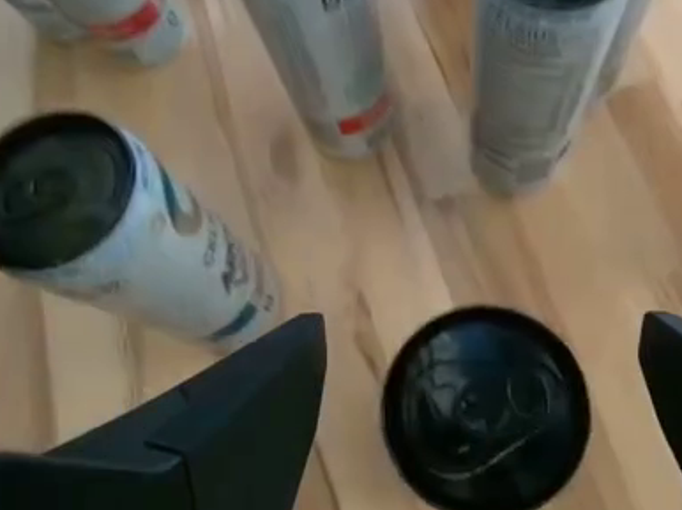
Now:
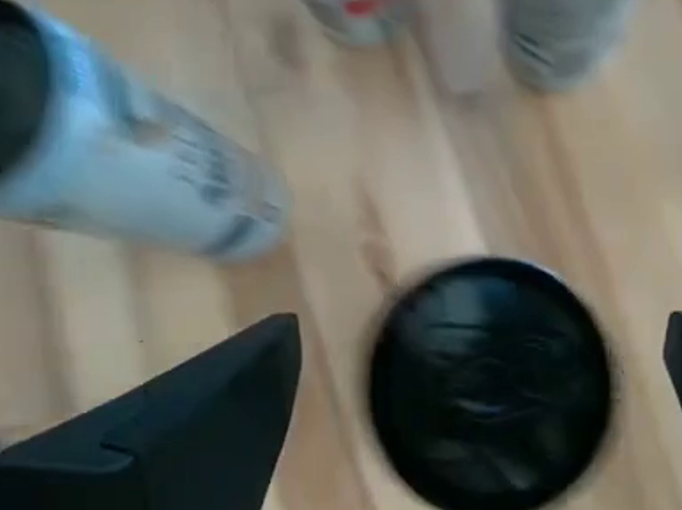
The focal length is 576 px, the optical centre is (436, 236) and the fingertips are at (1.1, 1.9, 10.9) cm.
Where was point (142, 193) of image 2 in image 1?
[178, 274]
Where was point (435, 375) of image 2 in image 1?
[439, 403]
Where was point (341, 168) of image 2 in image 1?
[331, 263]
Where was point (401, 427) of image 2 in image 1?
[413, 447]
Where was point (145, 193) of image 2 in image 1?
[181, 274]
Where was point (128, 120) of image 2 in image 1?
[172, 214]
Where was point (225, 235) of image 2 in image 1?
[232, 318]
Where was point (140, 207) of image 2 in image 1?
[174, 287]
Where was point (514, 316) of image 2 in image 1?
[504, 353]
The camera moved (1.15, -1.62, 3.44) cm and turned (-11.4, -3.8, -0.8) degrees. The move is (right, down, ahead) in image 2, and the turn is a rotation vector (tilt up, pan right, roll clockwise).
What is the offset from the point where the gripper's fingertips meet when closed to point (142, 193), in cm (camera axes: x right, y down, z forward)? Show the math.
Same point in image 1: (178, 274)
Lens distortion: small
Corrected for the turn = (178, 274) rotated by (11.4, 3.8, 0.8) degrees = (221, 156)
Disparity in x = 221 - 142 = 79 px
Pixels from centre = 221 - 436 = -215 px
Depth = (focal length * move right - pixels from centre * move ahead) / disparity = (576 * 1.15 - (-215) * 3.44) / 79 = (662.4 - (-739.6)) / 79 = 1402 / 79 = 17.7 cm
Right of the camera = (x - centre x) * depth / focal length = (142 - 436) * 17.7 / 576 = -9.0 cm
Down from the camera = (y - centre y) * depth / focal length = (193 - 236) * 17.7 / 576 = -1.3 cm
Offset = (right, down, depth) - fingertips = (-9.0, -1.3, 17.7) - (1.1, 1.9, 10.9) = (-10.1, -3.2, 6.8) cm
Between the fingers? no
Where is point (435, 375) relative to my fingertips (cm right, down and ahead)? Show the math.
Same point in image 1: (439, 403)
Lens distortion: small
Corrected for the turn = (439, 403) rotated by (11.4, 3.8, 0.8) degrees = (475, 285)
Disparity in y = 285 - 375 = -90 px
Pixels from centre = 285 - 236 = 49 px
Depth = (focal length * move down - pixels from centre * move ahead) / disparity = (576 * (-1.62) - 49 * 3.44) / (-90) = (-933.12 - 168.56) / (-90) = -1101.68 / (-90) = 12.2 cm
Right of the camera = (x - centre x) * depth / focal length = (435 - 436) * 12.2 / 576 = 0.0 cm
Down from the camera = (y - centre y) * depth / focal length = (375 - 236) * 12.2 / 576 = 2.9 cm
Offset = (right, down, depth) - fingertips = (0.0, 2.9, 12.2) - (1.1, 1.9, 10.9) = (-1.1, 1.0, 1.3) cm
Between the fingers? maybe
